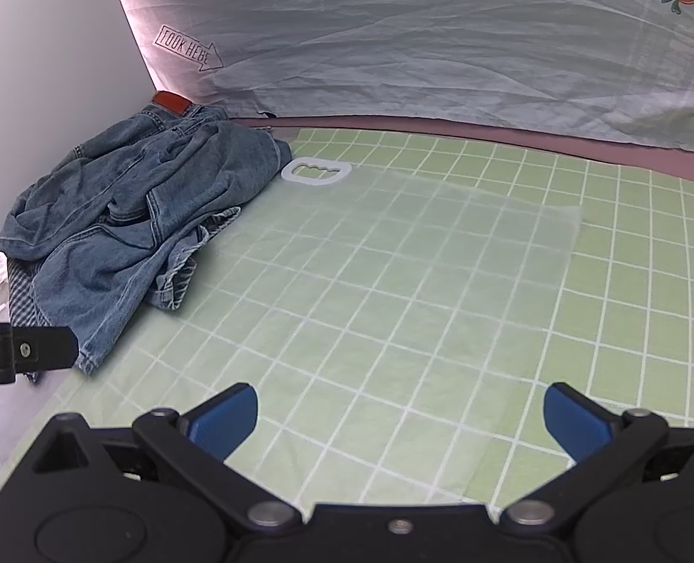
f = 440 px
Operator: What's the range from the camera to the translucent bag at (395, 268)?
A: 23.8cm
B: 39.0cm
Robot: B
Operator: Who's closer to the camera, the spot at pixel (613, 337) or the spot at pixel (301, 88)?
A: the spot at pixel (301, 88)
B: the spot at pixel (613, 337)
Robot: B
Operator: Could you estimate how far the green checked sheet at (662, 292) is from the camera?
A: 43.5cm
B: 30.1cm
Robot: B
Operator: Between the spot at pixel (309, 293) and the spot at pixel (218, 126), which is at greater depth?
A: the spot at pixel (309, 293)
B: the spot at pixel (218, 126)
Robot: B
Operator: What's the camera's distance to the spot at pixel (57, 157)?
A: 126.7cm
B: 26.6cm
C: 58.1cm
Robot: C
Operator: Could you estimate how far the spot at pixel (388, 373) is from the camera?
A: 20.4cm
B: 31.5cm
Robot: B
Operator: Camera-to-spot at pixel (115, 284) range?
A: 7.8cm
B: 25.6cm
C: 14.1cm
D: 46.6cm
Robot: D
Operator: How far from the green checked sheet at (662, 292) is the translucent bag at (395, 268)?
A: 11.6cm
B: 23.5cm
Robot: B
